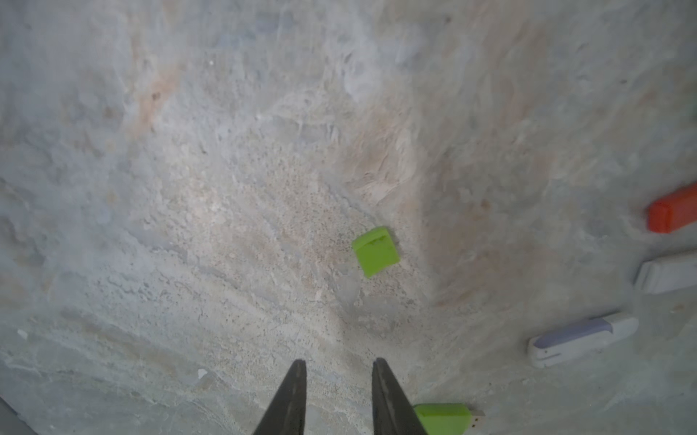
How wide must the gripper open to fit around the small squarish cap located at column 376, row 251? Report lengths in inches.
0.7 in

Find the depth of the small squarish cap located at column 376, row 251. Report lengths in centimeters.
11.6 cm

